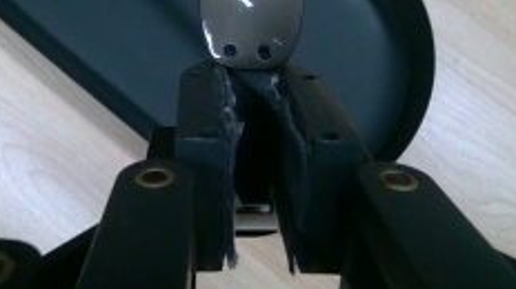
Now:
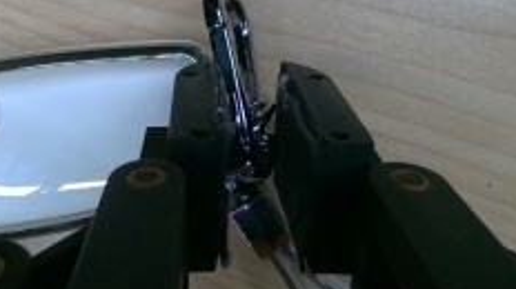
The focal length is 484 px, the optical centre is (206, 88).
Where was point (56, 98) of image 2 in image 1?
out of view
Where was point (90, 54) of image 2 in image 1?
out of view
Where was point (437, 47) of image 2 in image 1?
out of view
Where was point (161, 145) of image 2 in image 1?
on the gripper
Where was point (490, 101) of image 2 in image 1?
out of view
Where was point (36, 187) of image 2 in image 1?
out of view
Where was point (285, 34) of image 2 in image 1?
out of view
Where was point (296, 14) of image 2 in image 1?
out of view
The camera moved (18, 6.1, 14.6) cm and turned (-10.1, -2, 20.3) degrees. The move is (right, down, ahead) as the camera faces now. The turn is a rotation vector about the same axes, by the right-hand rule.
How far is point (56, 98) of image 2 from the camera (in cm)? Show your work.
In image 1: out of view, so can't triangulate
Depth ≈ 10.1 cm
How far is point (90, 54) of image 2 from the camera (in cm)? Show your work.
In image 1: out of view, so can't triangulate
Depth ≈ 10.5 cm
